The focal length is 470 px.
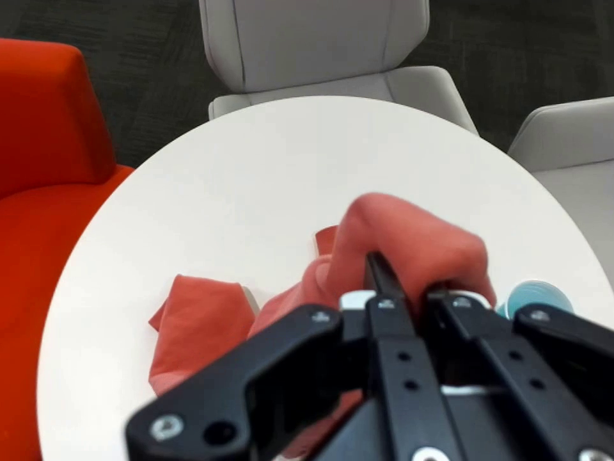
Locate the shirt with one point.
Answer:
(415, 233)

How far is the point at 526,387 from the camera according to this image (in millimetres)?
87

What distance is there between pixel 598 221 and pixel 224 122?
3.254 ft

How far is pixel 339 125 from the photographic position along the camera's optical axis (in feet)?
3.149

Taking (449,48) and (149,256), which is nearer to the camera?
(149,256)

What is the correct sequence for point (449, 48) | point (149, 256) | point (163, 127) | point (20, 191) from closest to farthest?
1. point (149, 256)
2. point (20, 191)
3. point (163, 127)
4. point (449, 48)

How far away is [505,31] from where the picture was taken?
7.532ft

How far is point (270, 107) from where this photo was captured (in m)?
0.973

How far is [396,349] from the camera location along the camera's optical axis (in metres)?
0.099

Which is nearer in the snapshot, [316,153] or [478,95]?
[316,153]

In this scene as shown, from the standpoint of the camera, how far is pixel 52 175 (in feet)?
3.675

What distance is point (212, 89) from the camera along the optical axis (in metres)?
2.073

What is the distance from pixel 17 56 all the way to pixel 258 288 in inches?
25.76

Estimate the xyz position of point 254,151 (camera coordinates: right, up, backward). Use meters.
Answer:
(-0.103, 0.155, -0.921)

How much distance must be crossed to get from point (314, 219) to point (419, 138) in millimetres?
283

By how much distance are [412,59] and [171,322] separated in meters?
1.893

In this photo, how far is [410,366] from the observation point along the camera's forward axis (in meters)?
0.094

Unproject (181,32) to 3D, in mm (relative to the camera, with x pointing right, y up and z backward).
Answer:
(-590, 930, -2212)
